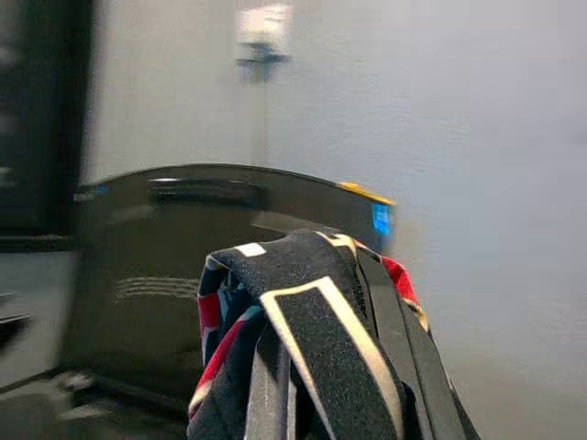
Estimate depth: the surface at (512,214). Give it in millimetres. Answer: roughly 423 mm
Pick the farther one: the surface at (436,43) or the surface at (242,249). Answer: the surface at (436,43)
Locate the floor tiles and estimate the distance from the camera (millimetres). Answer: I'd need a view that shows the floor tiles, and this one doesn't.
